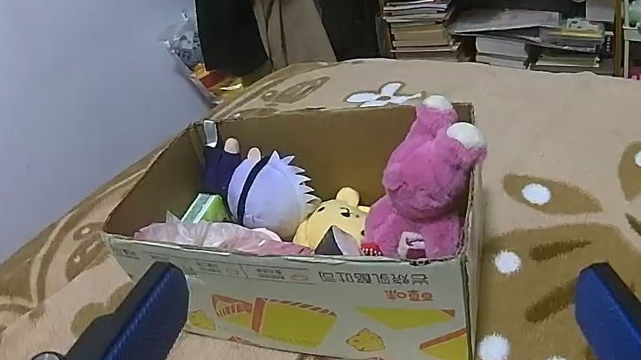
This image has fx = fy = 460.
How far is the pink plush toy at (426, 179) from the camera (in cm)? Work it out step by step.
Real span ≈ 4.7 cm
Opposite edges: (386, 168), (464, 191)
Span in pixels = √((464 − 386)² + (191 − 168)²) = 81 px
Distance = focal length × real span / span in pixels = 460 × 4.7 / 81 = 26.7 cm
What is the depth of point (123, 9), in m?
1.183
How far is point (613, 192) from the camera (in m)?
0.368
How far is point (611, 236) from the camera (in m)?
0.325
